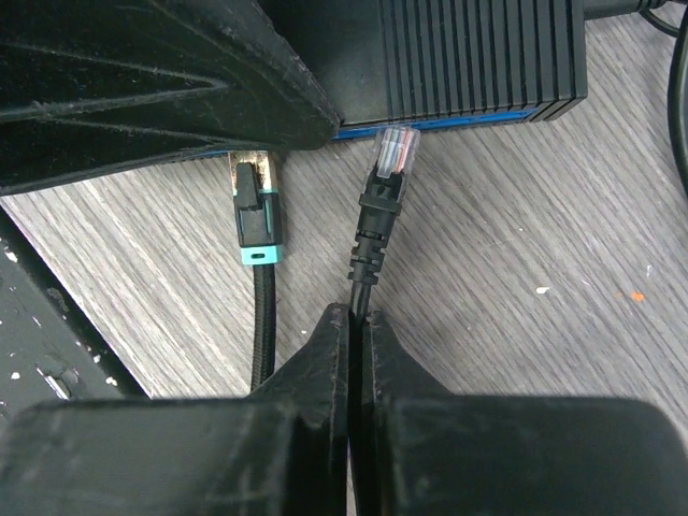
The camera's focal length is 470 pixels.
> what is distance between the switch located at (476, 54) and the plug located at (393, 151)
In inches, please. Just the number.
1.2
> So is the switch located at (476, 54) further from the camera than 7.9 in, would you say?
Nope
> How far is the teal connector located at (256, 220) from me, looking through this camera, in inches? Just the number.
5.6
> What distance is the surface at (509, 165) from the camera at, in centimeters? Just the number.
14.2
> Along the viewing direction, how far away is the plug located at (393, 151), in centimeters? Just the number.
12.5
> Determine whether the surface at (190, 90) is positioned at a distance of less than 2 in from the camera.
Nope
